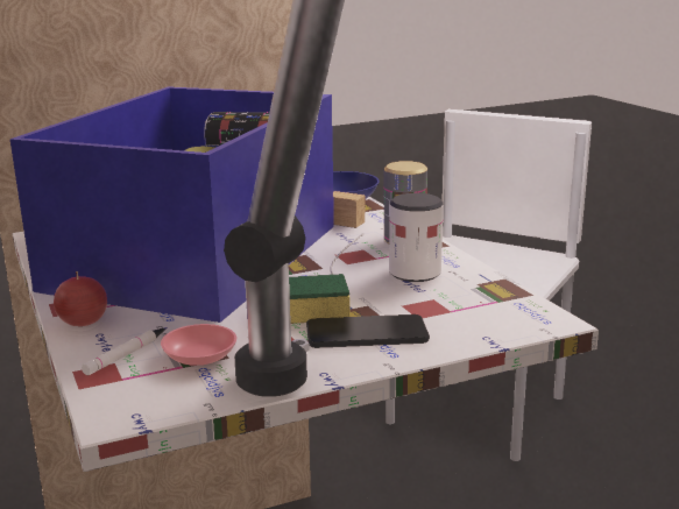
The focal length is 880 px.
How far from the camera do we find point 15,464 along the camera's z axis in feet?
7.891

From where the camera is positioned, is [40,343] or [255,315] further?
[40,343]

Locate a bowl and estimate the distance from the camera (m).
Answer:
(198, 344), 1.057 m

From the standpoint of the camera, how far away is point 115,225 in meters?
1.133

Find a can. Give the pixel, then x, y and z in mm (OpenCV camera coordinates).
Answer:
[416, 237], at (105, -24, 1216)

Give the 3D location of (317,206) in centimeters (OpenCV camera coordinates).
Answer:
(-3.5, -7.5, 139.4)

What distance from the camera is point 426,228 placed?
3.984ft

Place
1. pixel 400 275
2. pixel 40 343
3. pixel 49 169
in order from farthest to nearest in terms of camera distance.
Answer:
pixel 40 343 > pixel 400 275 > pixel 49 169

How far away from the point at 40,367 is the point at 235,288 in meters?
0.881

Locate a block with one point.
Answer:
(348, 209)

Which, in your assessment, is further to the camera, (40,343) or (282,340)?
(40,343)

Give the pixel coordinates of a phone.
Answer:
(366, 331)

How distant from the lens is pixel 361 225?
1479 millimetres

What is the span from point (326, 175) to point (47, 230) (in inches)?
17.86

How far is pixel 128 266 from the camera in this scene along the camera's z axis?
1148mm

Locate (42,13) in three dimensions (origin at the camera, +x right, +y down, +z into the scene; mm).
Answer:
(-556, -452, 1636)

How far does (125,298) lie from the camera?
116.9cm

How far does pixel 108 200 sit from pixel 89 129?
8.49 inches

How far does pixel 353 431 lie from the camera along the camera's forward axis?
255.6 centimetres

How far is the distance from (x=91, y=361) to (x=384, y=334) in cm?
34.7

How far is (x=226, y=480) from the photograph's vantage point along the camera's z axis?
214.3cm
